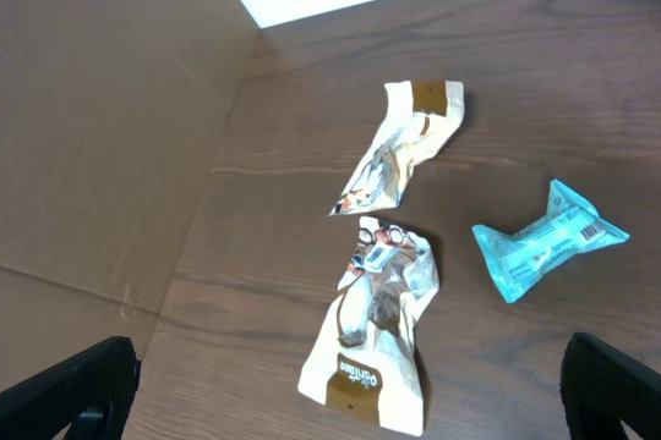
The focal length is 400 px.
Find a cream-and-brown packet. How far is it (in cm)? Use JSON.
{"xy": [424, 117], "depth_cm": 48.6}
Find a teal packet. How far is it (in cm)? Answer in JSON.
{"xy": [571, 232], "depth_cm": 37.6}
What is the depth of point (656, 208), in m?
0.386
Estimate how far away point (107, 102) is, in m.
0.546
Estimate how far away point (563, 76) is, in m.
0.485
